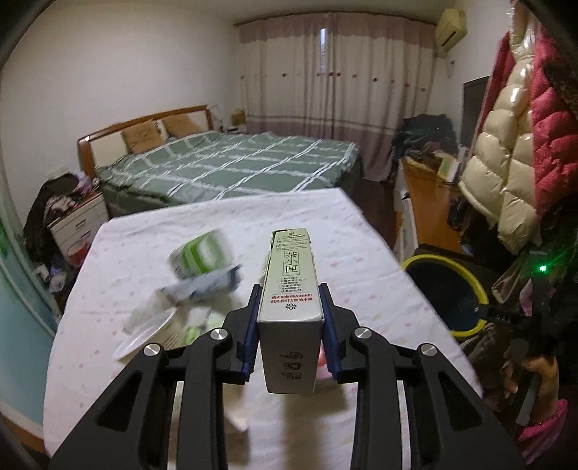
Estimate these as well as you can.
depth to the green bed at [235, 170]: 135.7cm
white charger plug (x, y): not in frame
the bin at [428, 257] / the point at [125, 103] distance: 282.4cm
